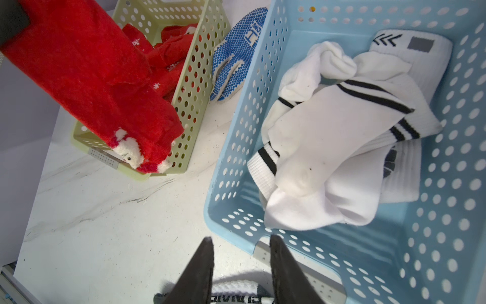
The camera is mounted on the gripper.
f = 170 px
If you packed items into a bag while scanning the picture left to right, would the white sock near (319, 133) go in after the blue dotted glove? Yes
If someone looked at this image through the back of the sheet, on which side of the white sock near (319, 133) would they see the blue dotted glove, left or right? Right
In a top-to-bottom list of what's in the photo, would the white sock near (319, 133) be placed after the blue dotted glove? Yes
Is the blue basket near (414, 258)'s pixel x-coordinate less than half the image width? No
